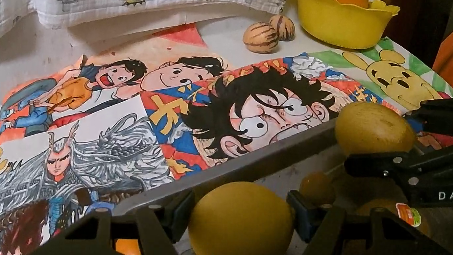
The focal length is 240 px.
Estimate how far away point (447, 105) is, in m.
0.171
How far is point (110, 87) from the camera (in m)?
0.298
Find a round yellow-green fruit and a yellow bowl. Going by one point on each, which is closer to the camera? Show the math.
Round yellow-green fruit: pixel (240, 221), depth ≈ 11.8 cm
Yellow bowl: pixel (343, 25), depth ≈ 35.7 cm
Depths: 11.8 < 35.7
Closer: round yellow-green fruit
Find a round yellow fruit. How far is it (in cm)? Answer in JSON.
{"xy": [365, 126], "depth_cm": 17.7}
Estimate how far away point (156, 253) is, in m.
0.066
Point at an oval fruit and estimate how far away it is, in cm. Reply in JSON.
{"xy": [260, 37], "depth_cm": 34.6}
